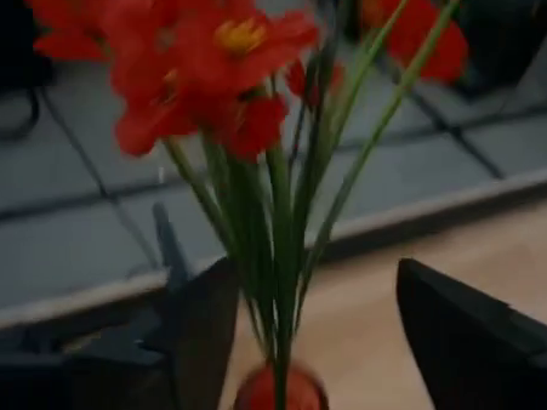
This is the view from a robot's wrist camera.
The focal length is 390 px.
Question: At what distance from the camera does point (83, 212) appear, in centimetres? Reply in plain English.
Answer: From the lens, point (83, 212) is about 155.1 centimetres away.

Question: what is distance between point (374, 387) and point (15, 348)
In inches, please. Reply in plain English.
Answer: Point (374, 387) and point (15, 348) sit about 9.9 inches from each other.

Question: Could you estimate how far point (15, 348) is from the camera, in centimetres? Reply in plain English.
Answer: The camera is separated from point (15, 348) by 26.7 centimetres.

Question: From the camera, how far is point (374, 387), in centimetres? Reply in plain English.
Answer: From the viewpoint of this photo, point (374, 387) is 28.1 centimetres away.

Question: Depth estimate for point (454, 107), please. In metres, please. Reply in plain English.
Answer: The z-distance from the camera to point (454, 107) is 2.208 metres.

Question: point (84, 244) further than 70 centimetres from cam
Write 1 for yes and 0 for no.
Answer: 1

